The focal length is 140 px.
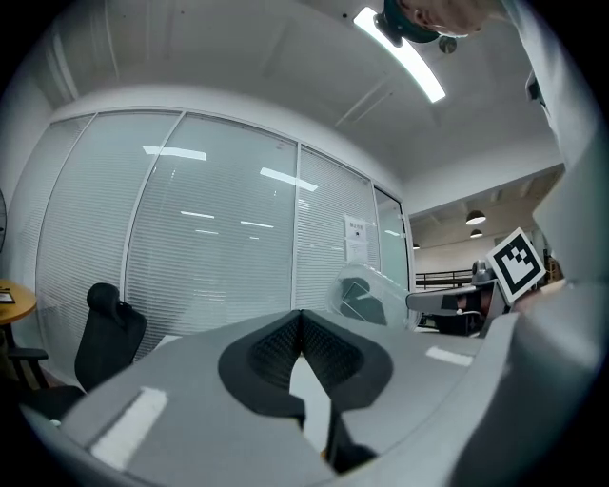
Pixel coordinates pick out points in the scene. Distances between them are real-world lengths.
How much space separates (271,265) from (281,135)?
1183 mm

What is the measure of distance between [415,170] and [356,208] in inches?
81.66

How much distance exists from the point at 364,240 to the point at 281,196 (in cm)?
99.6

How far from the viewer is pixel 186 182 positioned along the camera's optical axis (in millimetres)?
747

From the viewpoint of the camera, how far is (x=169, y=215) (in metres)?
0.678

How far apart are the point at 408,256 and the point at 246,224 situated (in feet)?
8.227

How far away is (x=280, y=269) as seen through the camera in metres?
0.972

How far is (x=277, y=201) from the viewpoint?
41.40 inches

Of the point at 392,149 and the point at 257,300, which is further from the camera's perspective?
the point at 392,149

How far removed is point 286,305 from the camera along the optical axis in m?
0.945

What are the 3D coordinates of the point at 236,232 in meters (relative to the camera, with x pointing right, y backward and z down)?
(-0.422, -0.872, -0.056)

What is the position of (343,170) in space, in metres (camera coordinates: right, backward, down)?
(0.474, -1.541, -0.825)

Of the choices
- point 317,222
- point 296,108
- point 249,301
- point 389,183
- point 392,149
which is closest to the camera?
point 249,301

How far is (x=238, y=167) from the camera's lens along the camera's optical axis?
3.090 ft

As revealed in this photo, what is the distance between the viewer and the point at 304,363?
0.530 meters

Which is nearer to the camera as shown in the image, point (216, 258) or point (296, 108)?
point (216, 258)

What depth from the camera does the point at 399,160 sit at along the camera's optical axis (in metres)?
2.533

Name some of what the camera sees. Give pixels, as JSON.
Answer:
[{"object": "thin clear plastic lid", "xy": [370, 294]}]
